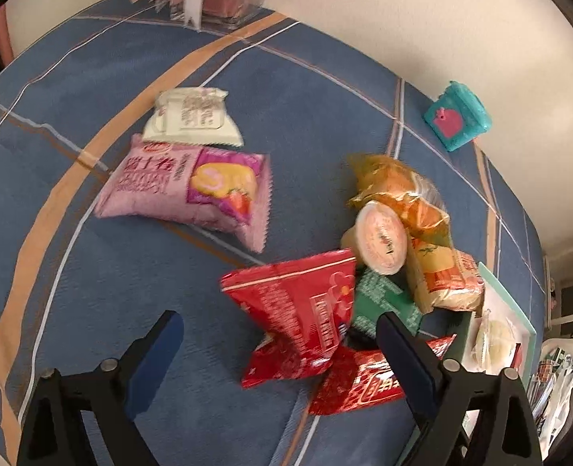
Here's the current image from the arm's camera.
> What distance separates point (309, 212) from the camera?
0.176m
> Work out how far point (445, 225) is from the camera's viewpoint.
0.170m
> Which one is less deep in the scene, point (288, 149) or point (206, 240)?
Point (206, 240)
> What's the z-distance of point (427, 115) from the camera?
0.288m
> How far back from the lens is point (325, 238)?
0.174m
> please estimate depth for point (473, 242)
0.240m
